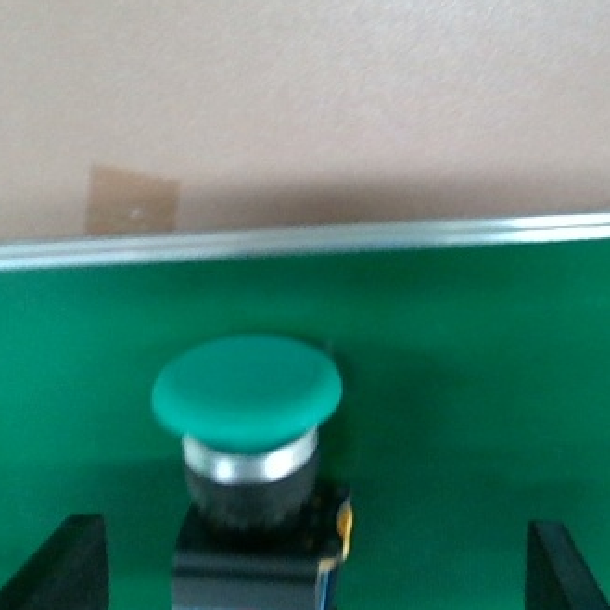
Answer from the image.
### Check the distance from my fingertips to the green button at x=249, y=518. I need it in mm. Leave out the unit.
21

